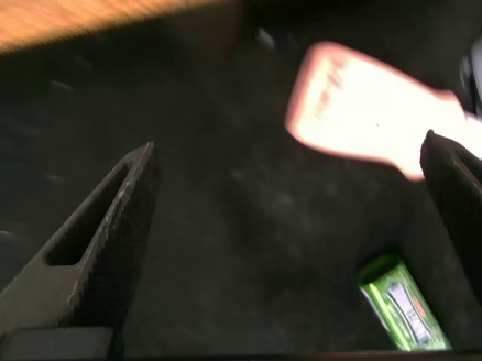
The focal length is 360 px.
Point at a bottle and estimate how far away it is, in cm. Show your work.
Position in the image: (373, 113)
Edges: (375, 161), (407, 75)
Span in pixels = sqrt((407 - 375)^2 + (161 - 75)^2) = 92 px
Physical span ≈ 5.0 cm
Depth = focal length * physical span / span in pixels = 360 * 5.0 / 92 = 19.6 cm
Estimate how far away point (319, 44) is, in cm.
20.7
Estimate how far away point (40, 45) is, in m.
0.189
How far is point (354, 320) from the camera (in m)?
0.228
